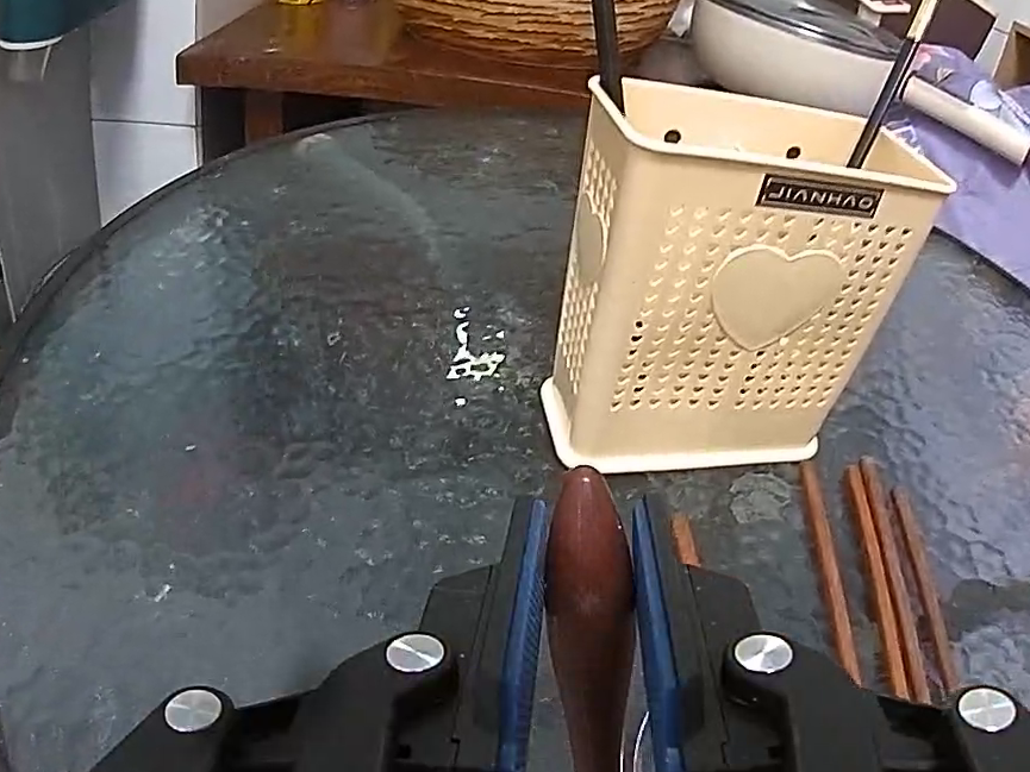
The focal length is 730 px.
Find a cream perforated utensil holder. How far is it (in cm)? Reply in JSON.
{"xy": [736, 270], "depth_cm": 26.5}
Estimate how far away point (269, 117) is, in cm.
76.2
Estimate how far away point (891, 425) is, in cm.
39.2
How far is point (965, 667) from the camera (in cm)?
26.0
